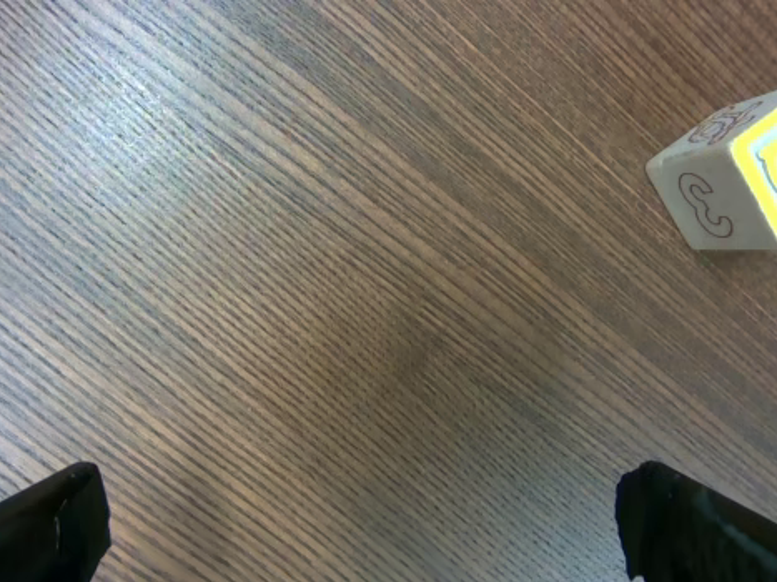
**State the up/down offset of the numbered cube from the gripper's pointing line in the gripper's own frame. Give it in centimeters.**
4.4 up

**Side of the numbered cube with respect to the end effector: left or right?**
right

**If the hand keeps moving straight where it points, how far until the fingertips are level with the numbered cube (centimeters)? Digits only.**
5.7

